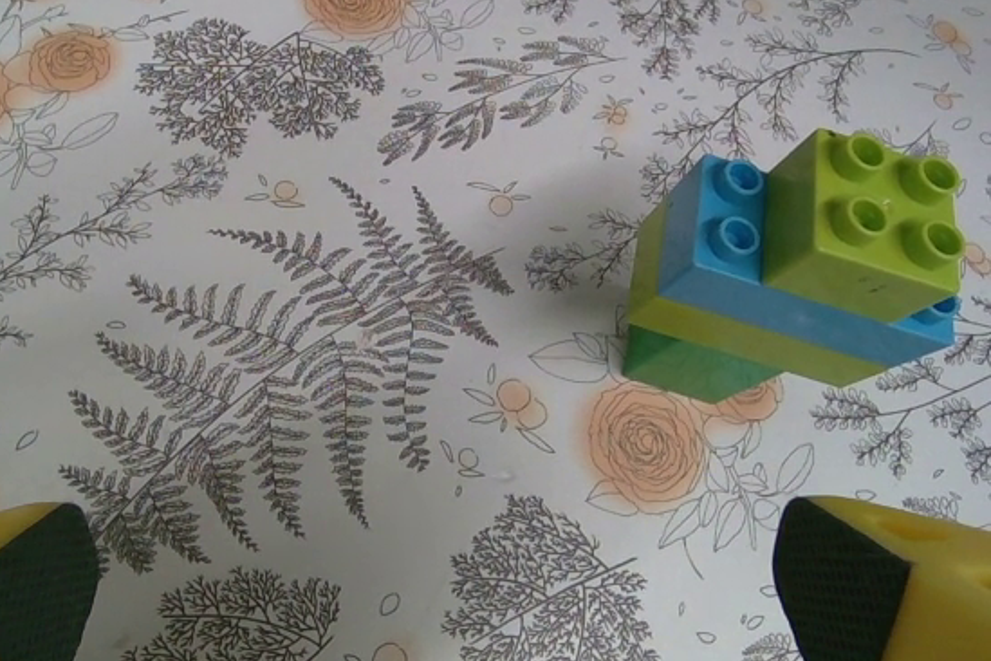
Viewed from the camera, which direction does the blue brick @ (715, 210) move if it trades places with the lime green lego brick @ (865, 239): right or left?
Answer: right
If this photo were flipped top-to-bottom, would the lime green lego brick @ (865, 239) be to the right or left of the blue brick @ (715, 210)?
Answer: right
